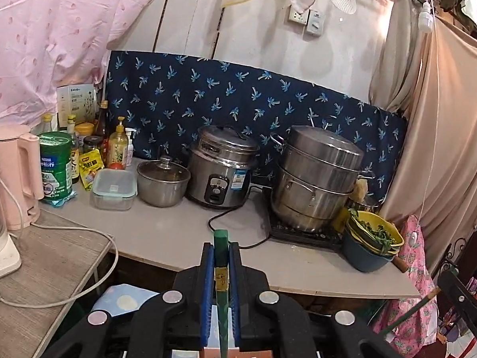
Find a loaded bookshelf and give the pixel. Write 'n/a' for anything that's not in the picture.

n/a

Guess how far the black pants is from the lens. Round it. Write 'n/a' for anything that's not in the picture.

n/a

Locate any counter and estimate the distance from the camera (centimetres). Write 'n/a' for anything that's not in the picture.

x=180, y=233, 71 centimetres

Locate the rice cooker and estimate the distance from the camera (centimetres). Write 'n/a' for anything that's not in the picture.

x=220, y=170, 81 centimetres

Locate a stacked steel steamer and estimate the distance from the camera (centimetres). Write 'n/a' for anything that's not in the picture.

x=315, y=174, 70 centimetres

